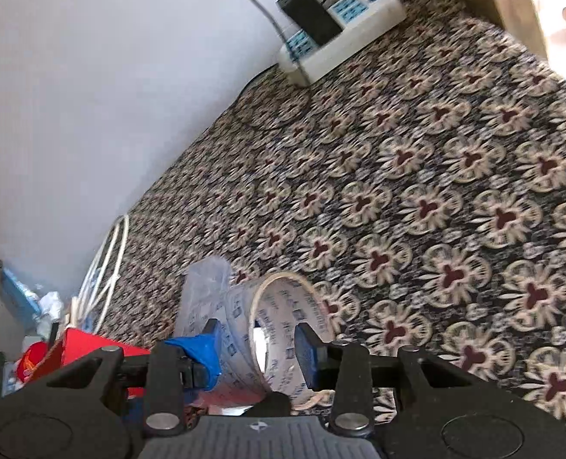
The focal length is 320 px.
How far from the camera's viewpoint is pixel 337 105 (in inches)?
11.94

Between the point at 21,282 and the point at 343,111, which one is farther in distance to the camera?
the point at 21,282

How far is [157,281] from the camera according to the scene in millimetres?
409

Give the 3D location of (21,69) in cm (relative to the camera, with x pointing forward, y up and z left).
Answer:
(36.2, 28.8, 43.6)

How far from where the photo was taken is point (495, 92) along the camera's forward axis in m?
0.19

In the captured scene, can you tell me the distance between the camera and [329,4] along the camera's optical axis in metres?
0.36

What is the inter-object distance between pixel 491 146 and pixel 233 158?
1.006 ft

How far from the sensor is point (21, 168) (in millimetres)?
508

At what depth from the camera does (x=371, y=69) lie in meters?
0.29

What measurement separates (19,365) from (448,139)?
1.06m

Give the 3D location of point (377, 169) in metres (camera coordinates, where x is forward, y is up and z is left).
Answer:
(0.239, 0.046, -0.073)

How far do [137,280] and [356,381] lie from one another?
0.46 m

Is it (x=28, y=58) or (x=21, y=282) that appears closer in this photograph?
(x=28, y=58)

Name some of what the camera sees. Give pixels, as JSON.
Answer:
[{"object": "tape roll", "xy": [282, 313]}]

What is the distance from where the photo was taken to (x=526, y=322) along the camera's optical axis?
12.6cm

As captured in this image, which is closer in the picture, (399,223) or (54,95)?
(399,223)

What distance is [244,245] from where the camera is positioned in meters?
0.31

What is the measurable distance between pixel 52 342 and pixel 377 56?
907 millimetres
